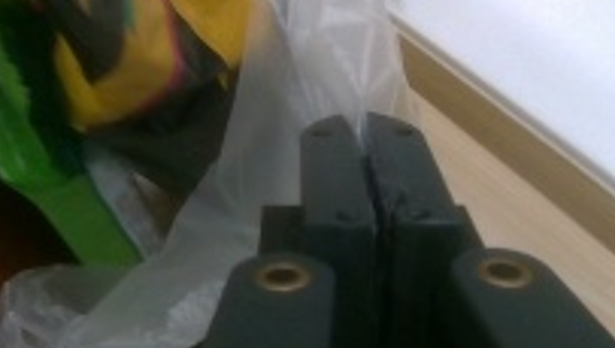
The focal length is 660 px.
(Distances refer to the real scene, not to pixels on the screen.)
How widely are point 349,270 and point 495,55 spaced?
0.247m

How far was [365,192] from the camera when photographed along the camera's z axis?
3.35 inches

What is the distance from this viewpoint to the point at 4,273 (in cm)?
16.3

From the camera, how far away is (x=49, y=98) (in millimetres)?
135

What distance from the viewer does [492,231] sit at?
0.261 m

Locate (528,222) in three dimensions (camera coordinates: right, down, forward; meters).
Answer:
(0.087, 0.019, 0.262)

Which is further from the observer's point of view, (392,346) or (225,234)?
(225,234)

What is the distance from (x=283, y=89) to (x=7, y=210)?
0.080 metres

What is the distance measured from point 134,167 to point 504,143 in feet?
0.586

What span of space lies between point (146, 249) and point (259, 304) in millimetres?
99

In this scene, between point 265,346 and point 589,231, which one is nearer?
point 265,346

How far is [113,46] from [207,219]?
0.049m

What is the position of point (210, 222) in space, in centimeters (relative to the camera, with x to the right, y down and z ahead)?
(-2.1, 1.0, 14.6)

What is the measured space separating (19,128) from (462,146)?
0.632 feet

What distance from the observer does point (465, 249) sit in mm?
80

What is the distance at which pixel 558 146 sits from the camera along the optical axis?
249 millimetres

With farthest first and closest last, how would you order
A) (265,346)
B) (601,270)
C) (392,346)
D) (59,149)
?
(601,270) → (59,149) → (392,346) → (265,346)

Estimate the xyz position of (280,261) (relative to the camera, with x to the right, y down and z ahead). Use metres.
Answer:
(-0.003, 0.009, 0.072)

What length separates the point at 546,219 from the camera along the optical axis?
263 mm

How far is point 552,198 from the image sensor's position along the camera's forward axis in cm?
26.5

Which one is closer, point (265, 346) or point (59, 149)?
point (265, 346)

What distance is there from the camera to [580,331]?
2.49 inches

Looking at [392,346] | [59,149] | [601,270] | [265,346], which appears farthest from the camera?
[601,270]
